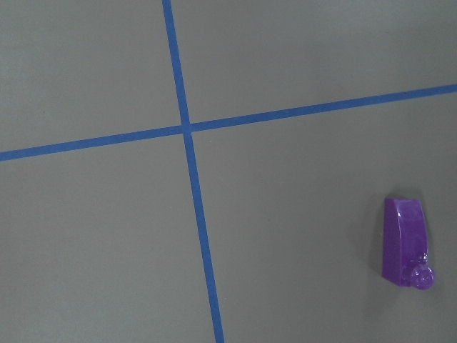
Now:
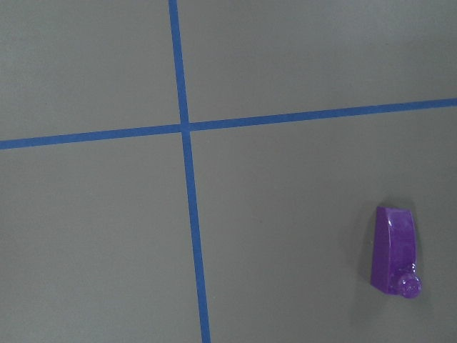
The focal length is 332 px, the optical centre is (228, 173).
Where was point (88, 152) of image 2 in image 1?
[90, 159]
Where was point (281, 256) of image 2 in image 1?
[291, 254]
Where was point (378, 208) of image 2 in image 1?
[386, 199]
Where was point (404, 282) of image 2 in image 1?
[417, 274]
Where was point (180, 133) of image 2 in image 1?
[181, 135]
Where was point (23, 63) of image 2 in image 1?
[17, 72]
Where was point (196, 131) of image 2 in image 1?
[198, 131]
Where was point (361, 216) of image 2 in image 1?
[369, 208]
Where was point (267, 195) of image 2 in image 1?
[273, 192]
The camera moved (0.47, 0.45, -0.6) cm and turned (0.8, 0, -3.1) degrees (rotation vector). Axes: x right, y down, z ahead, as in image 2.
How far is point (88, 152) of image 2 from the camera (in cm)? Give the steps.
Match in image 1: (90, 159)
Lens distortion: small
Without the rotation = (90, 159) rotated by (-0.8, 0, 3.1) degrees = (91, 156)
Parallax in y = 156 - 152 = 4 px, too small to triangulate
Depth ≈ 38.2 cm
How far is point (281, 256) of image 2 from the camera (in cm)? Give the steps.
Match in image 1: (291, 254)
Lens distortion: small
Without the rotation = (291, 254) rotated by (-0.8, 0, 3.1) degrees = (287, 262)
Parallax in x = 287 - 281 = 6 px, too small to triangulate
Depth ≈ 38.9 cm
